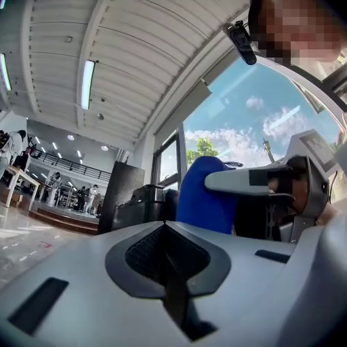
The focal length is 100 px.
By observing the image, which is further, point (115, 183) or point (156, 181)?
point (156, 181)

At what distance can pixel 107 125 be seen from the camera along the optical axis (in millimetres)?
2688

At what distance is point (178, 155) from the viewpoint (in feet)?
5.056

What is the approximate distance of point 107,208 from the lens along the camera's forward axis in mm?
910

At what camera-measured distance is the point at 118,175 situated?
1.103 meters

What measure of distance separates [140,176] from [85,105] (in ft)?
7.704

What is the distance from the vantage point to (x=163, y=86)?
1891mm

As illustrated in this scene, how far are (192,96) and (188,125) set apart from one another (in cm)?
53.5

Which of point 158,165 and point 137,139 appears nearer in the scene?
point 158,165

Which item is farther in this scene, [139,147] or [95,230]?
[139,147]

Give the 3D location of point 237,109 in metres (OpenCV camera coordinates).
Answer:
(0.888, -0.854, 1.156)

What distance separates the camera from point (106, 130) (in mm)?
2849

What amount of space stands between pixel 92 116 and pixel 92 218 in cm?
295.7

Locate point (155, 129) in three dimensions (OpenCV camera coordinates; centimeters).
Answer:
(-50.2, -121.3, 265.8)

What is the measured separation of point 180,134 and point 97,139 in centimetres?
291.5

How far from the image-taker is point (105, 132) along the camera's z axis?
292.9 centimetres

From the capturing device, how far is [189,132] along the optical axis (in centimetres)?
175.6
